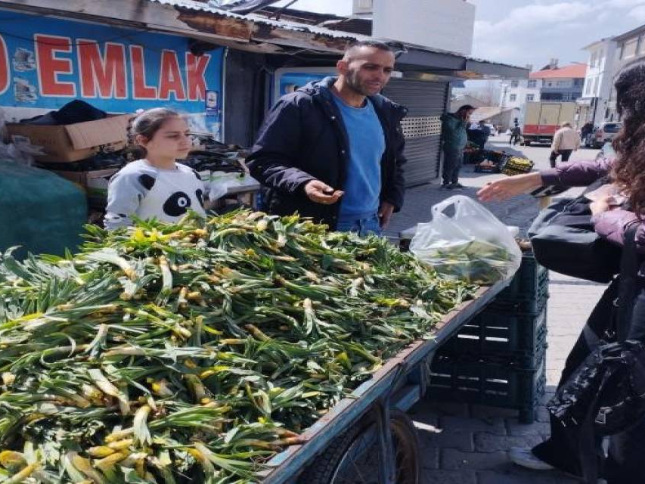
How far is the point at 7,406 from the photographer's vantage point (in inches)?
56.6

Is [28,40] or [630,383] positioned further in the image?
[28,40]

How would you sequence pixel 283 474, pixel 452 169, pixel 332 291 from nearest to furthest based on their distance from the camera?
pixel 283 474 → pixel 332 291 → pixel 452 169

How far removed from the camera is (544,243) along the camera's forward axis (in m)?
2.72

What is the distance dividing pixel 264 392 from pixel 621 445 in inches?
75.2

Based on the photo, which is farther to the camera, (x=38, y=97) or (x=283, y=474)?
(x=38, y=97)

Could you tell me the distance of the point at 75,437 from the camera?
4.62 feet

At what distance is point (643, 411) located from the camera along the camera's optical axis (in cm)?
245

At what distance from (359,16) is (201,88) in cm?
792

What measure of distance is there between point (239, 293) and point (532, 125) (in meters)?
36.7

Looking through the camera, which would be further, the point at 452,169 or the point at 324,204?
the point at 452,169

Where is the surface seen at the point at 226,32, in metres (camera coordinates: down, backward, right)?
(-1.99, -5.80, -0.91)

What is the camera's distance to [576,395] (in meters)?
2.57

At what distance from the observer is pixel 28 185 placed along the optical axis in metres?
4.32

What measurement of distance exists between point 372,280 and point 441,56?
9.01m

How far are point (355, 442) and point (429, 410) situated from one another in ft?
6.53

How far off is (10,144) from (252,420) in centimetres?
426

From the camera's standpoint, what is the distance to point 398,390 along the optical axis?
260 cm

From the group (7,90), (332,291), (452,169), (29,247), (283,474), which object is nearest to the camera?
(283,474)

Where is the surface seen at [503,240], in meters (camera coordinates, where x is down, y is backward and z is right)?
(-0.01, -3.11, 0.90)

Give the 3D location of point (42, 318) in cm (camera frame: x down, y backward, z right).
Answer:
(22, -169, -78)

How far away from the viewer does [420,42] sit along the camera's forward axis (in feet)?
45.0

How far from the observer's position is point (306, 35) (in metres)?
7.05
